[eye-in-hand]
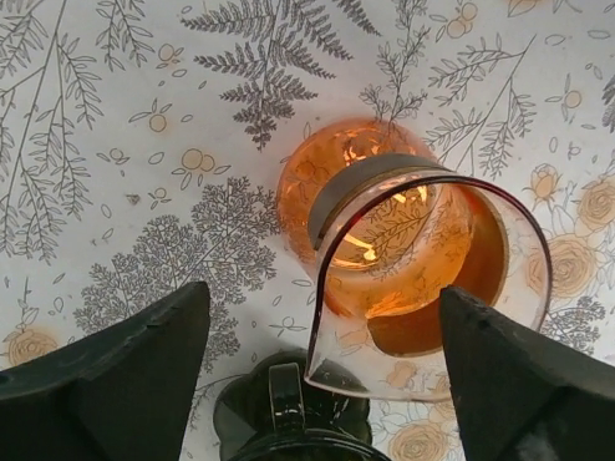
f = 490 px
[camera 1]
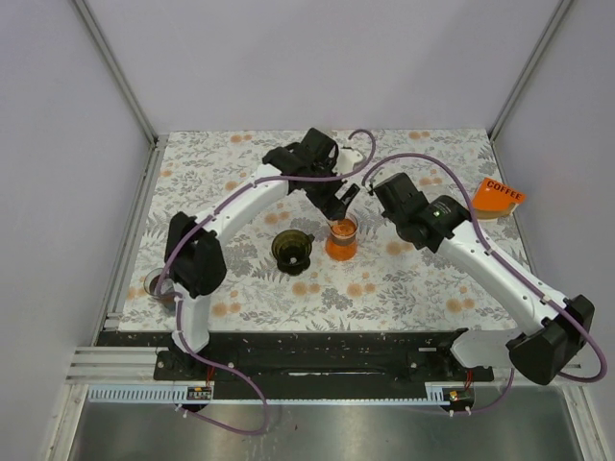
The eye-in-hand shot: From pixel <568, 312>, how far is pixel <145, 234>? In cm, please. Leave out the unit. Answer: 25.5
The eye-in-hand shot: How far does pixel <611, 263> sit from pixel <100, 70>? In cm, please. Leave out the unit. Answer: 30.6
